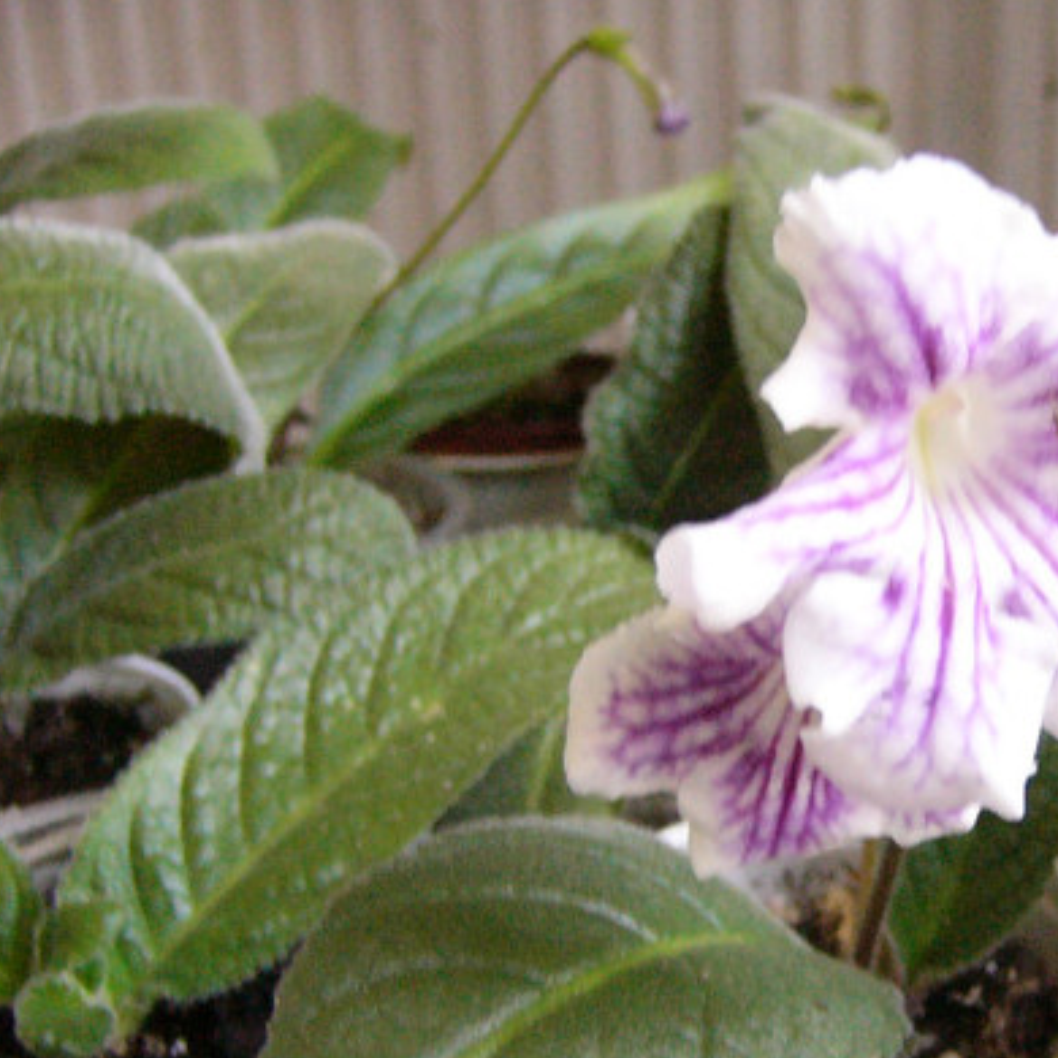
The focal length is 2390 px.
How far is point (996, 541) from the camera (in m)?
0.28
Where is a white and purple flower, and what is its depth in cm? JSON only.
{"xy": [904, 538], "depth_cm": 27.1}
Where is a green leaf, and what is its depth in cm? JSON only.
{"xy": [340, 752], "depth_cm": 37.1}
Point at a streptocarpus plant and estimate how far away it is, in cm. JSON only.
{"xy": [766, 744], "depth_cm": 30.2}
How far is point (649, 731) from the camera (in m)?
0.30
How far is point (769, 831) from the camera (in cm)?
30.3
